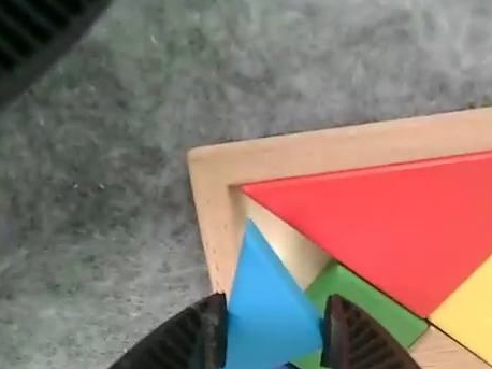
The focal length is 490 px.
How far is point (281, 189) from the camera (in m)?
0.130
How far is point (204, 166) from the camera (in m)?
0.127
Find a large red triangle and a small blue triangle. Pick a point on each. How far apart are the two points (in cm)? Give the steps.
Large red triangle: pixel (413, 226), depth ≈ 13.5 cm
Small blue triangle: pixel (274, 323), depth ≈ 11.7 cm
Offset across the image ≈ 4.5 cm
Depth offset = 13.5 − 11.7 = 1.8 cm
Distance = √(offset across the image² + depth offset²) = √(4.5² + 1.8²) = 4.8 cm
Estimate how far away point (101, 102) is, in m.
0.128
